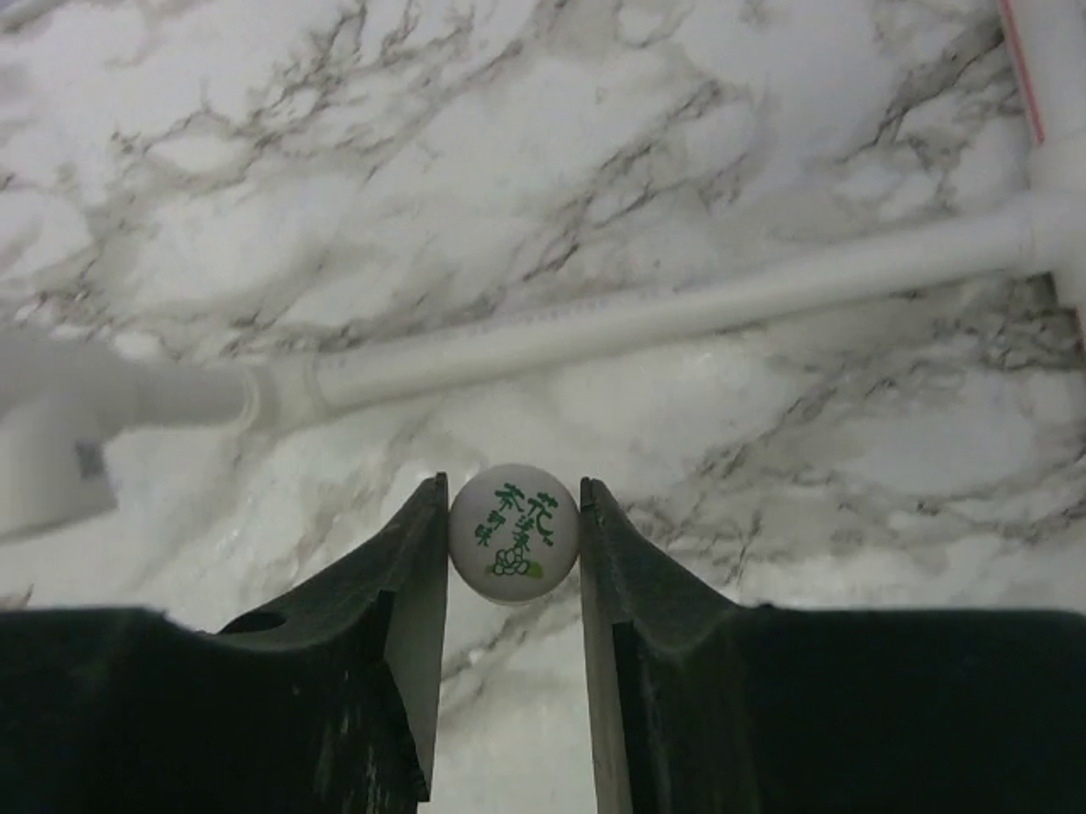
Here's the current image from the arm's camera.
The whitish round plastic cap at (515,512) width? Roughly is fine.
1 inch.

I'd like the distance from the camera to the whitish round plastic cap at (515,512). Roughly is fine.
5 inches.

